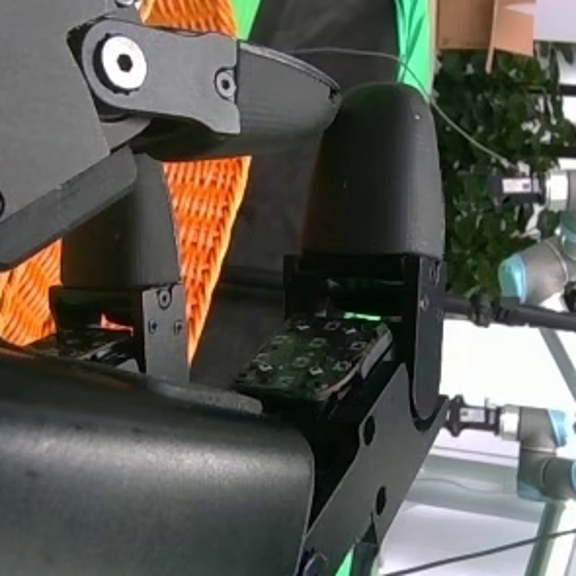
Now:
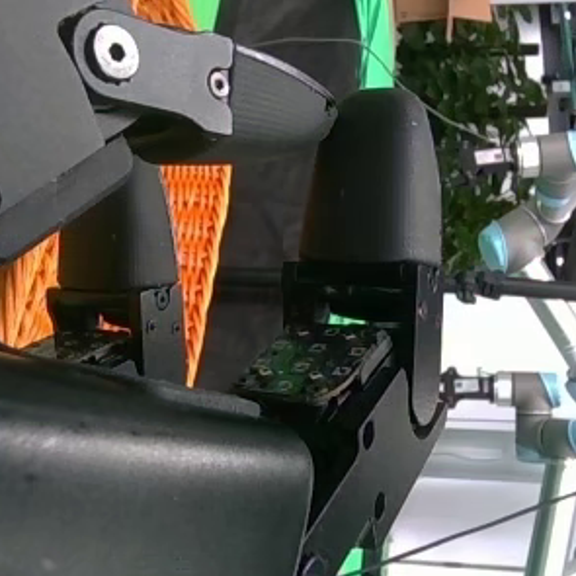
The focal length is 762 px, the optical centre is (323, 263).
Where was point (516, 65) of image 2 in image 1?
[553, 104]
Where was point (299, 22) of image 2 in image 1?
[339, 33]
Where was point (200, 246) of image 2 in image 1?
[213, 228]
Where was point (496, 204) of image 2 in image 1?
[521, 240]
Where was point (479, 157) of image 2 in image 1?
[506, 185]
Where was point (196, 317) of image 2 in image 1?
[201, 297]
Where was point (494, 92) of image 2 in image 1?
[529, 129]
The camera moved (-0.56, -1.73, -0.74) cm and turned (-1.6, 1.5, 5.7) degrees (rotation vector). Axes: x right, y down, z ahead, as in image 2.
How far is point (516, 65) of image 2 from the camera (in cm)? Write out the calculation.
In image 1: (553, 104)
Lens distortion: small
Without the rotation = (553, 104) rotated by (1.6, -1.5, -5.7) degrees = (515, 62)
Disparity in y = 62 - 65 = -3 px, too small to triangulate
Estimated depth ~ 541.9 cm
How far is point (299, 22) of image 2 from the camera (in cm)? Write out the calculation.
In image 1: (339, 33)
Lens distortion: small
Without the rotation = (339, 33) rotated by (1.6, -1.5, -5.7) degrees = (295, 10)
Disparity in y = 10 - 22 = -12 px
Pixels from centre = 10 - 263 = -253 px
Depth = (focal length * move down - pixels from centre * move ahead) / disparity = (762 * (-1.73) - (-253) * (-0.74)) / (-12) = (-1318.26 - 187.22) / (-12) = -1505.48 / (-12) = 125.5 cm
